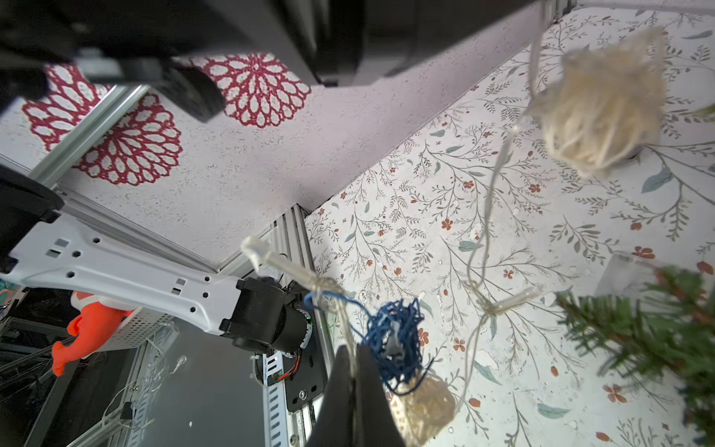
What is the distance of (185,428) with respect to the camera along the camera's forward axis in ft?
1.500

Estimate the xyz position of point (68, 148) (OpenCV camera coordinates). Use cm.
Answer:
(-48.8, -11.1, 42.5)

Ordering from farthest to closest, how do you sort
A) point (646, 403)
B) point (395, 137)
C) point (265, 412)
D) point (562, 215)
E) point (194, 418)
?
point (395, 137) → point (194, 418) → point (265, 412) → point (562, 215) → point (646, 403)

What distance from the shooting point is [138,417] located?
1.767 feet

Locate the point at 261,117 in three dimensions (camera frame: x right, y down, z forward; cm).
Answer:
(-19.0, -19.3, 51.2)

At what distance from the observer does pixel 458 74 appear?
587mm

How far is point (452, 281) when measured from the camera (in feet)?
1.144

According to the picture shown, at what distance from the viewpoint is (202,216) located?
600 mm

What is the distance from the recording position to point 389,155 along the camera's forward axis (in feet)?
1.854

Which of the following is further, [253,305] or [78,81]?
[78,81]

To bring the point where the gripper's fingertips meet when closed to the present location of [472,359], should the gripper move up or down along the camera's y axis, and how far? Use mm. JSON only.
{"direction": "down", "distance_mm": 102}

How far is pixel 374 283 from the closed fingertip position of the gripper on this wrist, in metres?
0.323

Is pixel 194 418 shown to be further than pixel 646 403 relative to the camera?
Yes

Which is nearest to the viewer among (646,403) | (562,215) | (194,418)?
(646,403)

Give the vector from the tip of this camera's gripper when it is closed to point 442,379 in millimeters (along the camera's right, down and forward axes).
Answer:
(104, 127, 201)

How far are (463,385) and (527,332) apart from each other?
0.301 feet

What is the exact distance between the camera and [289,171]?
0.600 m

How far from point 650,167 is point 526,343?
0.252m

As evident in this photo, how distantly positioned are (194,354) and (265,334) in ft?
1.165

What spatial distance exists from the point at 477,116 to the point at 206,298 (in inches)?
21.03

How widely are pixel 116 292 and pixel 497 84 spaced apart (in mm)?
668

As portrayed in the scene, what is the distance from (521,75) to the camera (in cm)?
48.4

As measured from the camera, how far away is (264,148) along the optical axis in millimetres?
551

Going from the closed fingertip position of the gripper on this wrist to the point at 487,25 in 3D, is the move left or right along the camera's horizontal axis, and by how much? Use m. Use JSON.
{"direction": "right", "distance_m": 0.023}

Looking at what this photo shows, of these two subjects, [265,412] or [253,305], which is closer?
[253,305]

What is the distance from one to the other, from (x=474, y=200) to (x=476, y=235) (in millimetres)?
61

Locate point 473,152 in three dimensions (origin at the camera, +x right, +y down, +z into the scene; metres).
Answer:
(0.213, -0.110, 0.445)
